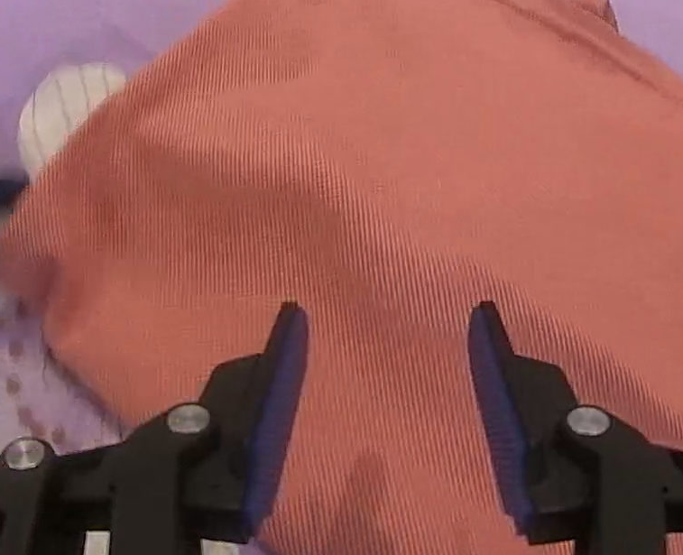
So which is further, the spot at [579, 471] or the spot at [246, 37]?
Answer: spot at [246, 37]
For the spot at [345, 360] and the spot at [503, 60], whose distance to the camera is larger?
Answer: spot at [503, 60]
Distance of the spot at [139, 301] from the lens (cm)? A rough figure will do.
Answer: 18
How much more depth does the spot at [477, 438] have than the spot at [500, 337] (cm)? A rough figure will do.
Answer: 6
